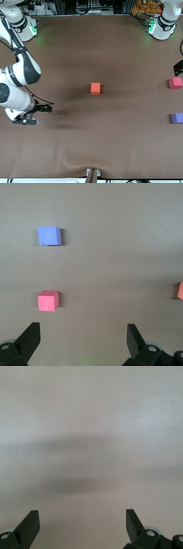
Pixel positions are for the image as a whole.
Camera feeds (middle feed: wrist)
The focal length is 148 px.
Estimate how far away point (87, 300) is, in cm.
59.2
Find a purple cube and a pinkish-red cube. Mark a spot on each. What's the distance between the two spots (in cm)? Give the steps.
Purple cube: pixel (49, 235), depth ~ 48.3 cm
Pinkish-red cube: pixel (48, 300), depth ~ 53.3 cm
Difference in the image plane ~ 22.1 cm
Depth difference = 53.3 - 48.3 = 5.0 cm
Distance = sqrt(difference in the image plane**2 + depth difference**2) = sqrt(22.1**2 + 5.0**2) = 22.7 cm
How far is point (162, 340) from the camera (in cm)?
62.5
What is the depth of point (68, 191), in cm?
50.6
